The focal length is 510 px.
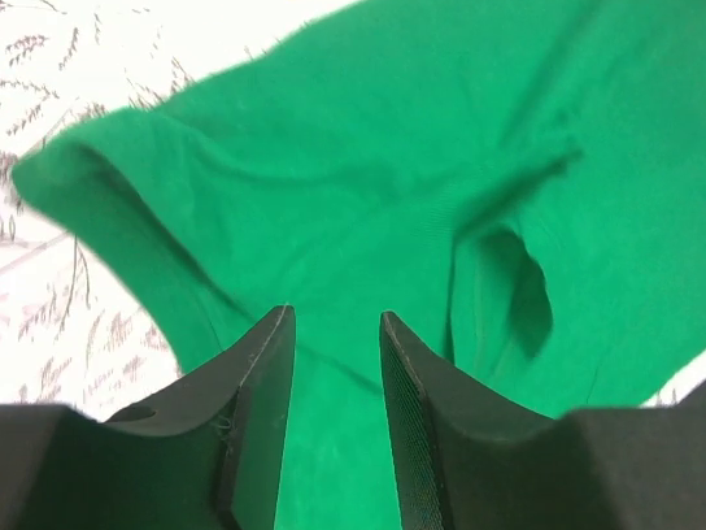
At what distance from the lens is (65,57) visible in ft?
0.607

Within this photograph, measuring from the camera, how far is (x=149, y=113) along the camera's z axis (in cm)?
19.3

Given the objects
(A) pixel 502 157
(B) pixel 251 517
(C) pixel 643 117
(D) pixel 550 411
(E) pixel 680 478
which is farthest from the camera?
(D) pixel 550 411

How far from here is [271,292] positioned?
0.239 m

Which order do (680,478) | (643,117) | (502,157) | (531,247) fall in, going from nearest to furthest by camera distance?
(680,478) < (502,157) < (531,247) < (643,117)

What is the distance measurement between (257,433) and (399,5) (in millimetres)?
217

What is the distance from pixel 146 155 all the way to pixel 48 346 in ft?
0.296

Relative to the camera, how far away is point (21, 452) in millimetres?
32

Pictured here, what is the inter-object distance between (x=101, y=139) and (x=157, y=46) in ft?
0.162

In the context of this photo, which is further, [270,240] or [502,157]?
[502,157]

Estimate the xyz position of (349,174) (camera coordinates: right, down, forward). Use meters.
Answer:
(-0.002, -0.043, 0.242)

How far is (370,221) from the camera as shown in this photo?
25.3cm

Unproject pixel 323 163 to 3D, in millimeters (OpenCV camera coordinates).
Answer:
(-14, -47, 234)

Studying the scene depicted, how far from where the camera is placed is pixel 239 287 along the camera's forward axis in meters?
0.232

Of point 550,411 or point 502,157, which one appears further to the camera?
point 550,411

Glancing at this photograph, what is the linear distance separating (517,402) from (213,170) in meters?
0.243

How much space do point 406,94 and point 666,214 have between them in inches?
8.97

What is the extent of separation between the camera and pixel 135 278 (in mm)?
212

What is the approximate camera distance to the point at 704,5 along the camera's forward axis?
326 mm

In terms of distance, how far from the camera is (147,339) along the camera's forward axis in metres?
0.223

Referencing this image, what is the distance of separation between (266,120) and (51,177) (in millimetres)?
87

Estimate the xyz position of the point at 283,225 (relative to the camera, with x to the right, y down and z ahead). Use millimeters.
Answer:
(-32, -18, 233)
